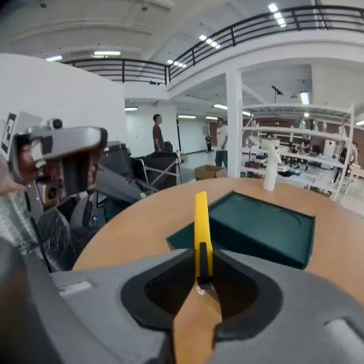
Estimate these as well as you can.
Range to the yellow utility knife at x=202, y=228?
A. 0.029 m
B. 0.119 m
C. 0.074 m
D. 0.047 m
B. 0.119 m
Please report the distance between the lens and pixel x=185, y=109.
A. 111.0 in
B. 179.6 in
B. 179.6 in
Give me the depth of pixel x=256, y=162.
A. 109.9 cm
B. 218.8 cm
B. 218.8 cm
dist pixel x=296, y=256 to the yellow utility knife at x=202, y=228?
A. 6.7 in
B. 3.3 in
A. 6.7 in
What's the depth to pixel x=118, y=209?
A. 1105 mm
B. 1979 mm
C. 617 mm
C. 617 mm
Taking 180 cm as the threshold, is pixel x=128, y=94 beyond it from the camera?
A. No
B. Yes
B. Yes
